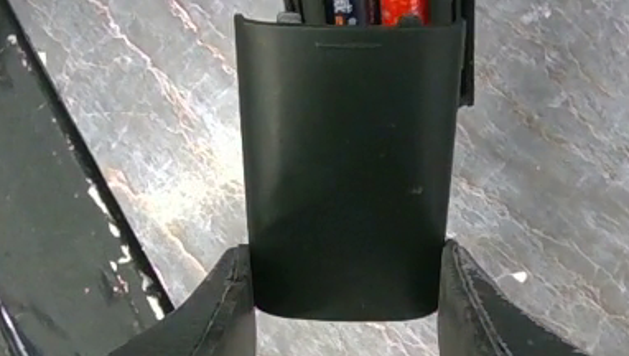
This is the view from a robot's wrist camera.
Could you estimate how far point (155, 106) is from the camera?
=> About 29.2 cm.
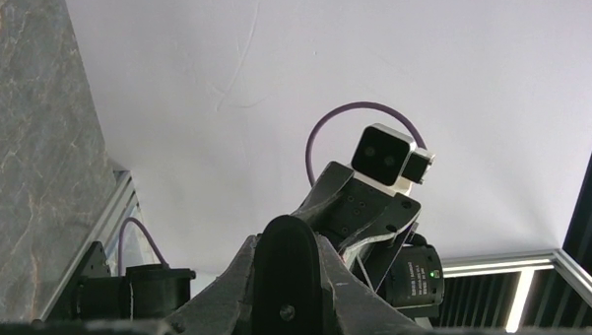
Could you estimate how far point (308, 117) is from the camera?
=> About 79.1 cm.
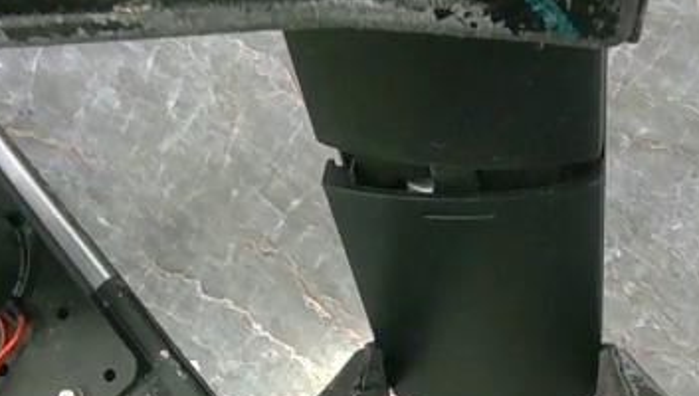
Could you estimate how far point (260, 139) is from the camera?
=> About 43.6 cm.
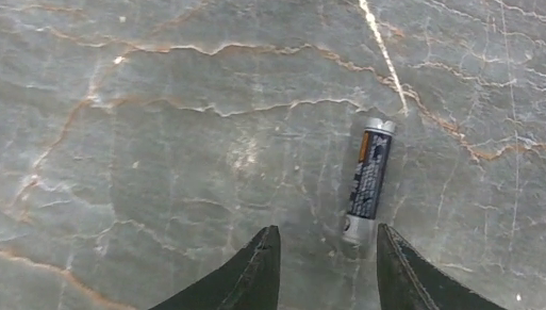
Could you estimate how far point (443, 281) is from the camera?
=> About 9.2 cm.
